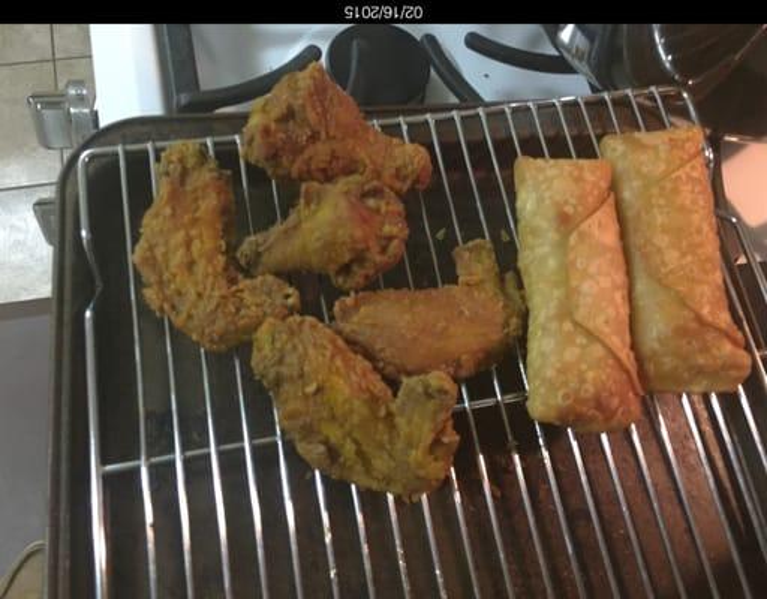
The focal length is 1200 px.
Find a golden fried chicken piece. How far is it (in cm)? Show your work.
Location: (201, 256)
Edges: (164, 153), (234, 345)
Apparent span = √((234 - 164)² + (345 - 153)²) = 204 px
Real span ≈ 10.3 cm
Depth = focal length · real span / apparent span = 1200 · 10.3 / 204 = 60.6 cm
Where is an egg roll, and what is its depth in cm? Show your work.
Location: (574, 297)
Edges: (559, 162), (592, 429)
Apparent span = √((592 - 559)² + (429 - 162)²) = 269 px
Real span ≈ 13.3 cm
Depth = focal length · real span / apparent span = 1200 · 13.3 / 269 = 59.3 cm
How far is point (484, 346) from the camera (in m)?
0.606
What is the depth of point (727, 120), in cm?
69.3
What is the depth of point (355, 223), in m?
0.603
